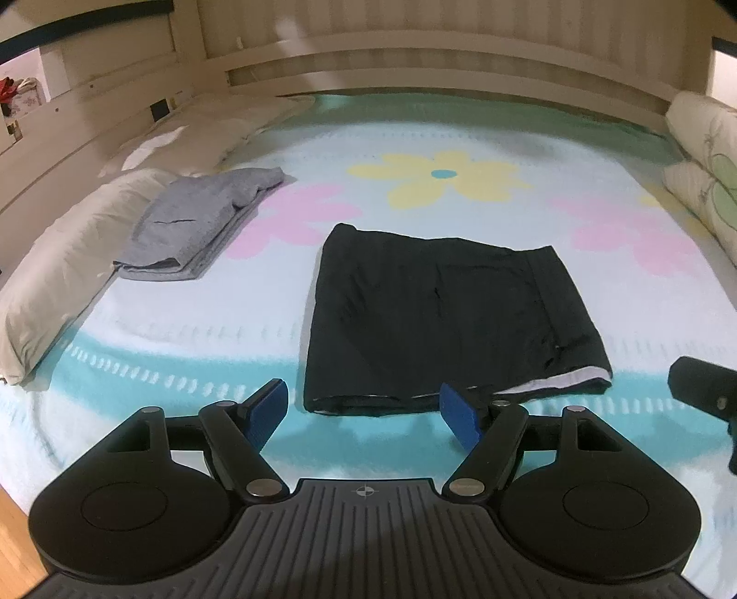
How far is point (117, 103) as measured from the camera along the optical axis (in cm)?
64.9

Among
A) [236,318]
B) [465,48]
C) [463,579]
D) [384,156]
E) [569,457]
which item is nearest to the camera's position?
[463,579]

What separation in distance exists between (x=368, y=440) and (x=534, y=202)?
47.3 centimetres

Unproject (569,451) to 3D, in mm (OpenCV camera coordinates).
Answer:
(49, 34, 68)

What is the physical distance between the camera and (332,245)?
405 millimetres

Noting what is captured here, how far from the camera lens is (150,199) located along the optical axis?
54.7 cm

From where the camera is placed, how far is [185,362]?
338mm

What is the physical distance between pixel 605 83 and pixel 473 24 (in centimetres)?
51.3

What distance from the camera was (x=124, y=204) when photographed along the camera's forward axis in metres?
0.497

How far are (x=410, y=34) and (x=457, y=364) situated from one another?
107.4 cm

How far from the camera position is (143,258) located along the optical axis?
43.8 cm

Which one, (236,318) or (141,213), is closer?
(236,318)

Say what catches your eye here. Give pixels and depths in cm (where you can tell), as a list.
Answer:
- wooden headboard (415,60): 91.4 cm
- folded grey garment (198,221): 47.8 cm
- flowered bedspread (438,184): 56.5 cm
- beige pillow (60,277)

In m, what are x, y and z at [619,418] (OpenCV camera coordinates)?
(0.239, 0.101, 0.252)

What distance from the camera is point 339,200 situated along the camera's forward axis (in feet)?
1.801

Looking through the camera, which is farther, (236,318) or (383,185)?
(383,185)

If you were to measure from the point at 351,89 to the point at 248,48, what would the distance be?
41.3 centimetres

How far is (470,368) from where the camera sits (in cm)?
28.9
